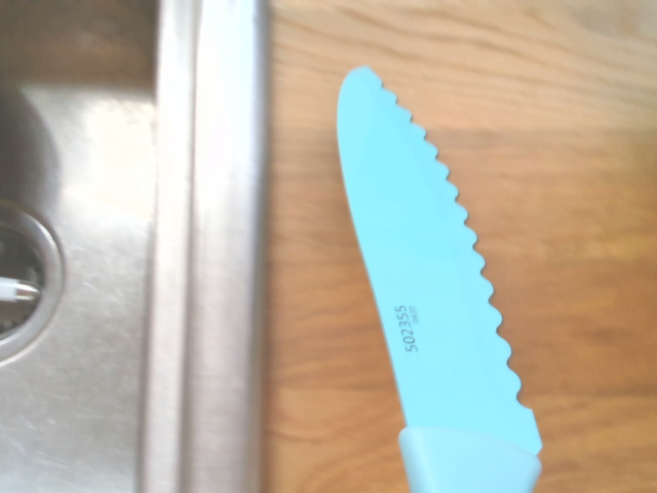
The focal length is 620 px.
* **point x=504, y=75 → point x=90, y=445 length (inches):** 13
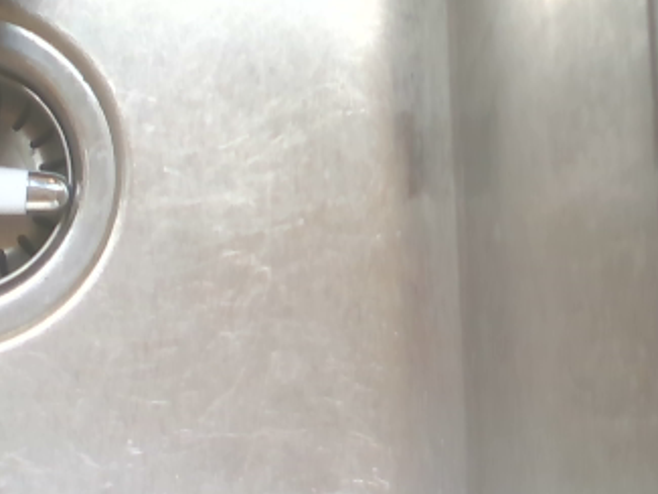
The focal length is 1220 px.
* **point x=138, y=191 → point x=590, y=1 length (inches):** 7
